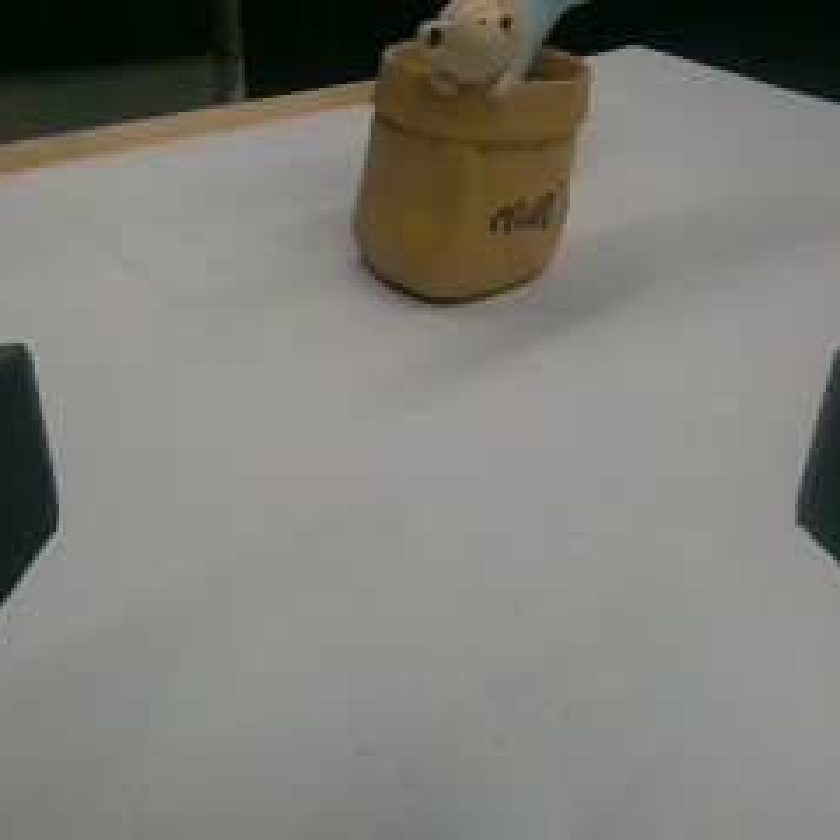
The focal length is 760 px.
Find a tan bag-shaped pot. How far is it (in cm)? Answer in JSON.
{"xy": [467, 166], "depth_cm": 25.3}
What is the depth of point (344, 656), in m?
0.164
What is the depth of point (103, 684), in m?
0.154
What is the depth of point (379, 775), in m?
0.144
